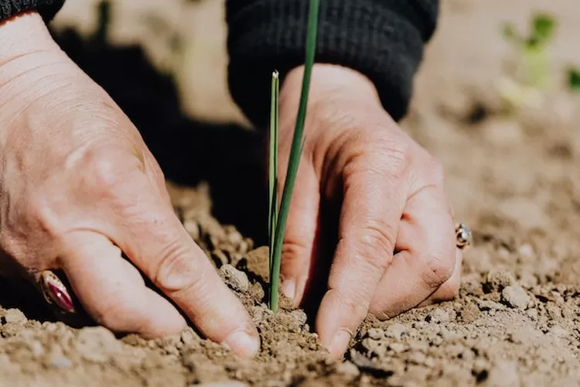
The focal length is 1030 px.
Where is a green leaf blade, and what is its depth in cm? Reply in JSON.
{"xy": [274, 162], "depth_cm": 46.4}
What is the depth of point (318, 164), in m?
0.531
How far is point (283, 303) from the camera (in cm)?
48.9
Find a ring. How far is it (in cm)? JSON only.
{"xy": [56, 292], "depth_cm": 43.9}
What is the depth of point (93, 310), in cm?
42.8
